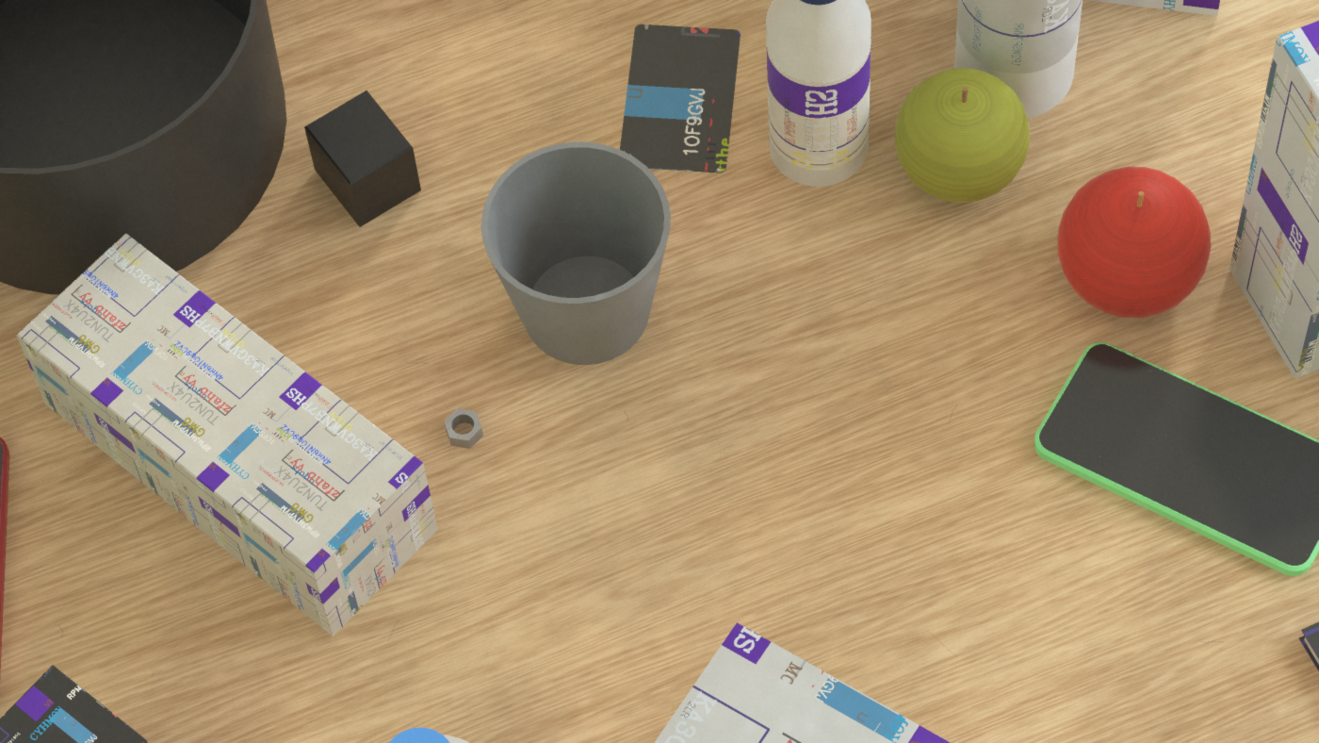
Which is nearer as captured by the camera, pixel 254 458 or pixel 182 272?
pixel 254 458

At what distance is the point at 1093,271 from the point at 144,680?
480 mm

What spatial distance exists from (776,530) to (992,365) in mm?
135

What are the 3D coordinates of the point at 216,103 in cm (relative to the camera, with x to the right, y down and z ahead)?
(-20.7, -12.5, 158.1)

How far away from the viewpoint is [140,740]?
146.0 cm

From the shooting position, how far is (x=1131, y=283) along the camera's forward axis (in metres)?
1.578

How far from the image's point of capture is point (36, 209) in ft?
5.197

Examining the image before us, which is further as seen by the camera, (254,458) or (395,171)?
(395,171)

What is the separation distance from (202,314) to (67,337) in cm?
6.3

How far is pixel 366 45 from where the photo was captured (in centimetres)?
172.2

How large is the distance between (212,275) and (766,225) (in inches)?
10.75

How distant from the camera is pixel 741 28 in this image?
1.718 metres

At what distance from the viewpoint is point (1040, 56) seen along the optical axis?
5.375 ft

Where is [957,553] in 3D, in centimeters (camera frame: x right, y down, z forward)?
(13.8, 8.5, 156.8)

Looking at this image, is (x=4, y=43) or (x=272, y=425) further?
(x=4, y=43)

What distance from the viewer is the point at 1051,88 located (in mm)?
1669

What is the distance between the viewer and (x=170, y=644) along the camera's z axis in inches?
61.51
